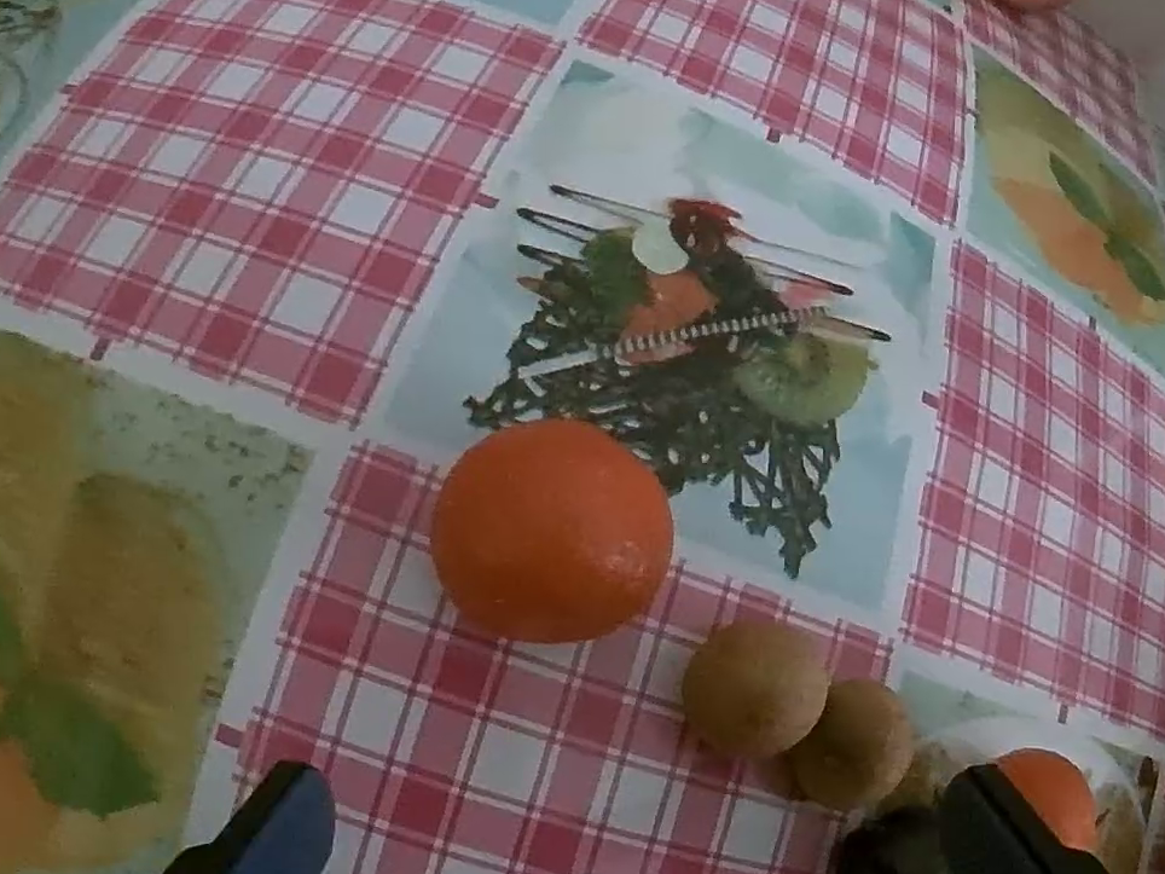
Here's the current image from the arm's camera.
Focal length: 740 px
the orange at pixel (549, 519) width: 3.7 cm
